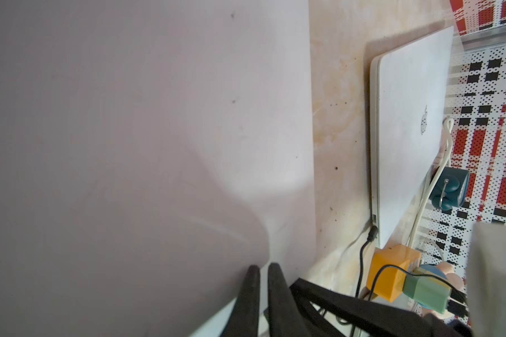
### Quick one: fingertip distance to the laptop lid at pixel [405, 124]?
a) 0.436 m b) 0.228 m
b

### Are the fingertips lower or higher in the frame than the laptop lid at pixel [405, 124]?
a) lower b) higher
a

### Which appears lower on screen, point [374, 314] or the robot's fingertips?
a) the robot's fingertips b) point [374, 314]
b

